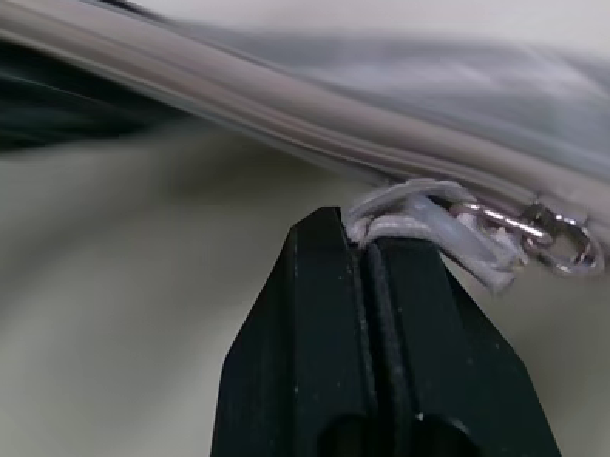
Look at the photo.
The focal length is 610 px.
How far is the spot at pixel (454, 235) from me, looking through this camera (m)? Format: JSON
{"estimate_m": 0.080}
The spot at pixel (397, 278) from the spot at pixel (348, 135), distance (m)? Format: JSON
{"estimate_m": 0.024}
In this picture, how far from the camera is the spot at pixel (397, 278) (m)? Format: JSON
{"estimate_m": 0.071}
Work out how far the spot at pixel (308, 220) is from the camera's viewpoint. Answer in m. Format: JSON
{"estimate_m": 0.079}
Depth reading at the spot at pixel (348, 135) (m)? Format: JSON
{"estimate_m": 0.085}
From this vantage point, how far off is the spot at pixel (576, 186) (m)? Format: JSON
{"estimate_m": 0.084}
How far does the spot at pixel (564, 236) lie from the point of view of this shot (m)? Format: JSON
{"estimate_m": 0.084}
